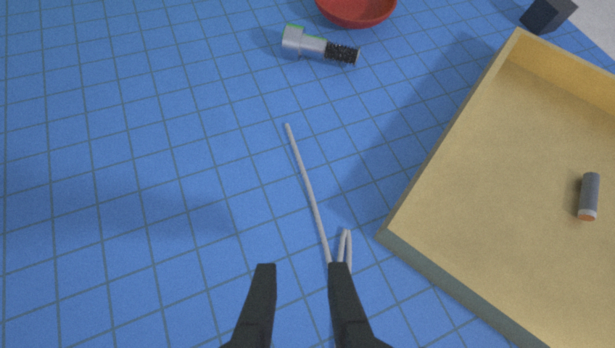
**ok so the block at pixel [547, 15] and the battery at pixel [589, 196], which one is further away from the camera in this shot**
The block

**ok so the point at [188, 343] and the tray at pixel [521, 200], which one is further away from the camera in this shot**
The tray at pixel [521, 200]

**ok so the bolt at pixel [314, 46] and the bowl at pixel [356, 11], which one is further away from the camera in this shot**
The bowl

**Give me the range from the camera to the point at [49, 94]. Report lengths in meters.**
0.239m

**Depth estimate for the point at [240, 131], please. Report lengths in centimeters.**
23.8cm

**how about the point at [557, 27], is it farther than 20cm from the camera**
Yep

